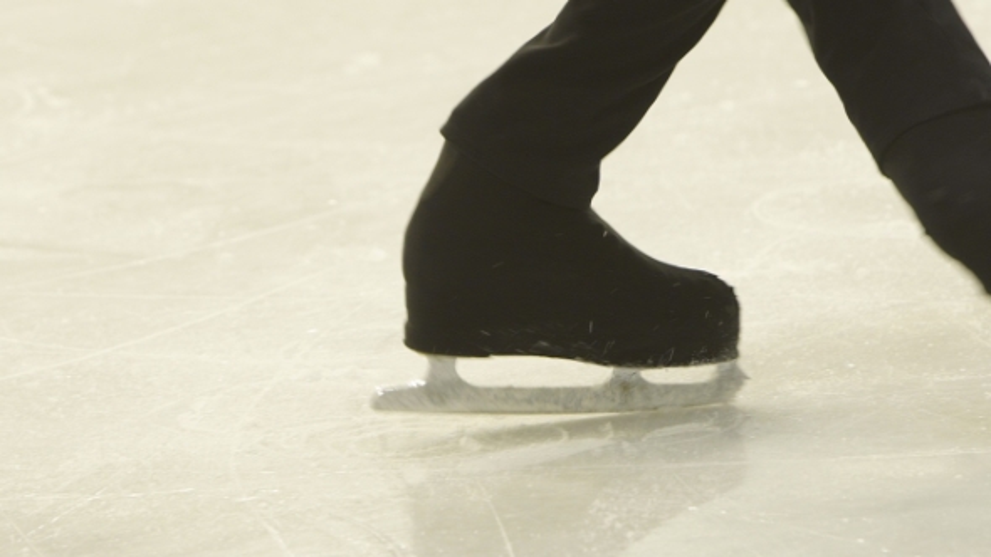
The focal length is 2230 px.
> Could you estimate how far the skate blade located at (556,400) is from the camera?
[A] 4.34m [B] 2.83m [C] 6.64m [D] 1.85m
[D]
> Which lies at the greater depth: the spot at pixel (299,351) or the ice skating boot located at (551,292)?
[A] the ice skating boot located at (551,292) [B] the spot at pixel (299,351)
[B]
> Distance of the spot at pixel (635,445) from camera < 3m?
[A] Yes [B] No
[A]
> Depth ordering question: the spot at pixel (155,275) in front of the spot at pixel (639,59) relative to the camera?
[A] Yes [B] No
[B]
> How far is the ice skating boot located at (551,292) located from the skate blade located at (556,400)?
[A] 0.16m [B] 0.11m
[B]
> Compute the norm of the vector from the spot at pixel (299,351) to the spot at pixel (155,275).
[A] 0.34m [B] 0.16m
[A]
